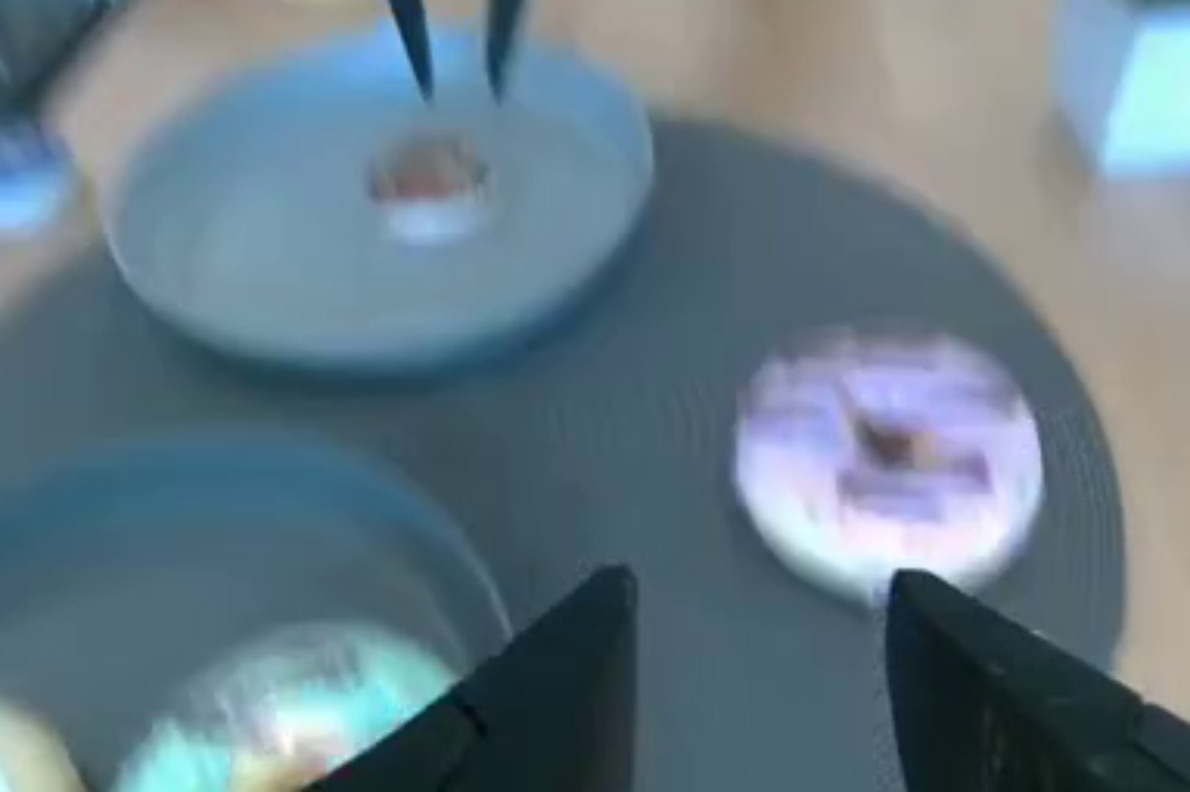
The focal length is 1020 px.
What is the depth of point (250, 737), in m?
0.204
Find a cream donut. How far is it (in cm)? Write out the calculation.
Location: (883, 423)
Opposite edges: (738, 461), (1042, 472)
Size in pixels = sqrt((1042 - 738)**2 + (472 - 461)**2) = 304 px
Real size ~ 7.8 cm
Distance = focal length * real size / size in pixels = 1020 * 7.8 / 304 = 26.2 cm
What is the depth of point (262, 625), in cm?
25.9
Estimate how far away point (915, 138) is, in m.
0.412
